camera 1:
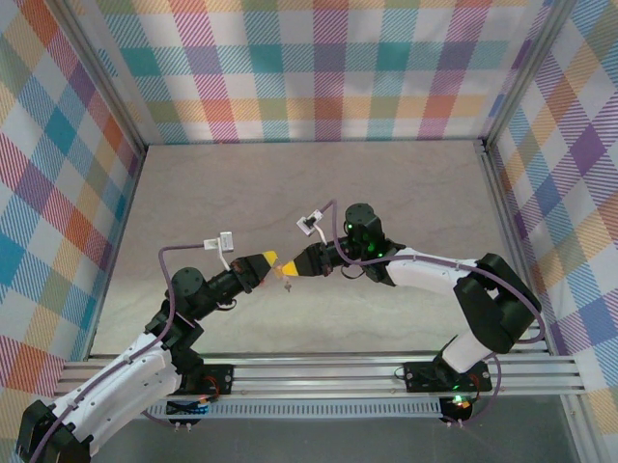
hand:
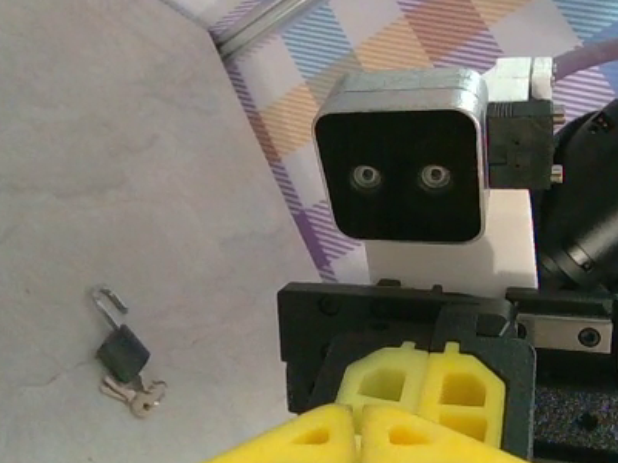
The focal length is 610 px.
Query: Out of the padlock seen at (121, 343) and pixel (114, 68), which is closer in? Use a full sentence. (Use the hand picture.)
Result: Comparing how far the padlock seen at (121, 343) and pixel (114, 68) are from the camera, the nearer is the padlock seen at (121, 343).
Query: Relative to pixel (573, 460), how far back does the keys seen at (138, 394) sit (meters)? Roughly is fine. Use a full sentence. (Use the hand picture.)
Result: Relative to the camera, the keys seen at (138, 394) are deeper than pixel (573, 460) by 0.23 m.
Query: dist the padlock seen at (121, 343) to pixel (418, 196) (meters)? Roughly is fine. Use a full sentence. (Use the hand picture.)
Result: Measured in 3D, the distance from the padlock seen at (121, 343) to pixel (418, 196) is 0.30 m.
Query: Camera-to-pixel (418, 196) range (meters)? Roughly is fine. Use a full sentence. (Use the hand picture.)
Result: Pixel (418, 196) is at a depth of 0.15 m.
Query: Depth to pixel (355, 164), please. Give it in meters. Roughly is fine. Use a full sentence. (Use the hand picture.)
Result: Pixel (355, 164) lies at roughly 0.15 m from the camera.
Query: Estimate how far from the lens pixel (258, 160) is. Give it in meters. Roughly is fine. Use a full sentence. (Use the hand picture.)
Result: In camera coordinates, pixel (258, 160) has a depth of 0.79 m.
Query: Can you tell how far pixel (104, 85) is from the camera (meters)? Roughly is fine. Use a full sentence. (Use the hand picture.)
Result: The image puts pixel (104, 85) at a depth of 0.56 m.
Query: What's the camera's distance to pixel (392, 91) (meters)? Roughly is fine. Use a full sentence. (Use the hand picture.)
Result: Looking through the camera, pixel (392, 91) is about 0.15 m away.
